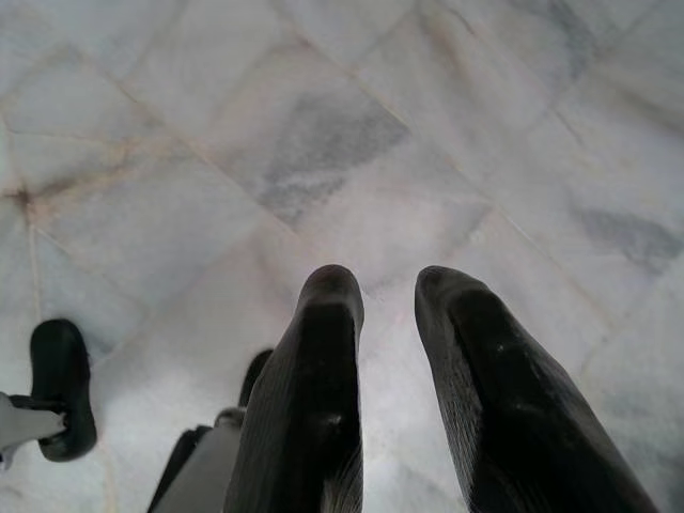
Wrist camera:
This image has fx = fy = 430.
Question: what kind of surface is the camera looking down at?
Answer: a pale marble-like tiled floor

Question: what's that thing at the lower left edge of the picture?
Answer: a black rounded foot or pad on a grey support

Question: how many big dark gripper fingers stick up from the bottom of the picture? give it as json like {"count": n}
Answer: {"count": 2}

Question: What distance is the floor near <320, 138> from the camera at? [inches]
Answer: 27.1 inches.

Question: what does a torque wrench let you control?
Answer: how tightly a bolt is turned

